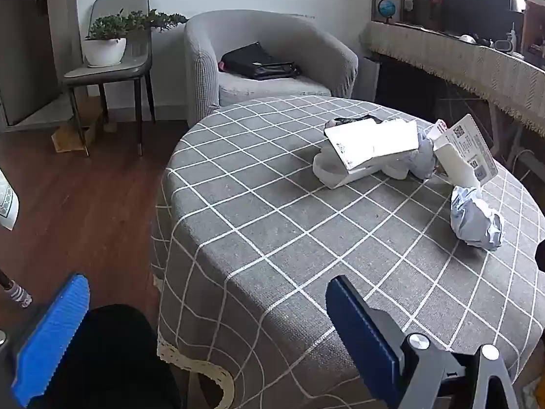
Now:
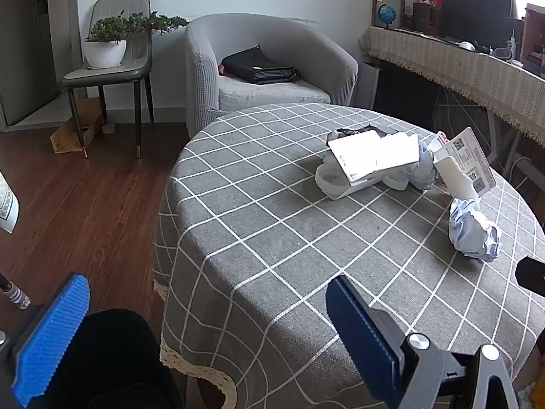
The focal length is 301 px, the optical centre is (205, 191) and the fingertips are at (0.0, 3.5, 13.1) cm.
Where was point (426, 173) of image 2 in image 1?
[426, 161]
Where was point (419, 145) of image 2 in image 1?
[418, 133]
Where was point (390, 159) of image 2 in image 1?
[388, 146]
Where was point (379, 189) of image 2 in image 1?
[378, 178]
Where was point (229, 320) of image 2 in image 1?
[223, 311]
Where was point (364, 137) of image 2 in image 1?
[361, 124]
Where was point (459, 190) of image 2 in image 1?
[460, 177]
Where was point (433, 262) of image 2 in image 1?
[435, 251]
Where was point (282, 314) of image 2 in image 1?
[277, 303]
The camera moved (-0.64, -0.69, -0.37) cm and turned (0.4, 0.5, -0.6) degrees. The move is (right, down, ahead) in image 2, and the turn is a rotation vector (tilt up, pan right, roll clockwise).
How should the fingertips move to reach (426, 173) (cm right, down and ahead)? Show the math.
Match in image 1: (426, 161)
Lens distortion: too large to triangulate
Depth by eye ≈ 24.5 cm
Right of the camera ≈ 22.5 cm
Down from the camera ≈ -1.9 cm
From the fingertips = (right, down, depth) - fingertips = (22.5, -1.9, 24.5) - (0.0, 3.5, 13.1) = (22.5, -5.4, 11.4) cm
Between the fingers? no
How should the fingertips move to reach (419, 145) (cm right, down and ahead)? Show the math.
Match in image 1: (418, 133)
Lens distortion: too large to triangulate
Depth by eye ≈ 24.8 cm
Right of the camera ≈ 22.0 cm
Down from the camera ≈ -4.7 cm
From the fingertips = (right, down, depth) - fingertips = (22.0, -4.7, 24.8) - (0.0, 3.5, 13.1) = (22.0, -8.2, 11.7) cm
Between the fingers? no
